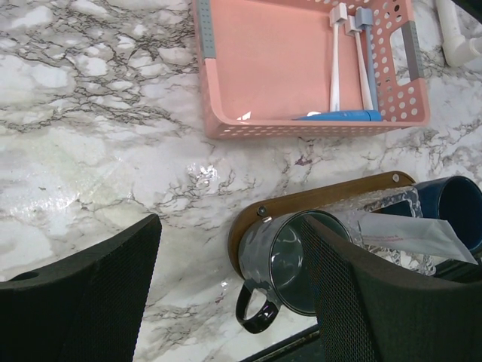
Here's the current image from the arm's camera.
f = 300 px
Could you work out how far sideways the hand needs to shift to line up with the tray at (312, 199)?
right 9.2 centimetres
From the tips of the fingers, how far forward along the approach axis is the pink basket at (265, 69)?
28.8 centimetres
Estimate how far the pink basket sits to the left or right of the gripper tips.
right 3.6 centimetres
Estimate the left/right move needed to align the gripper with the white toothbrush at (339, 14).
right 14.2 centimetres
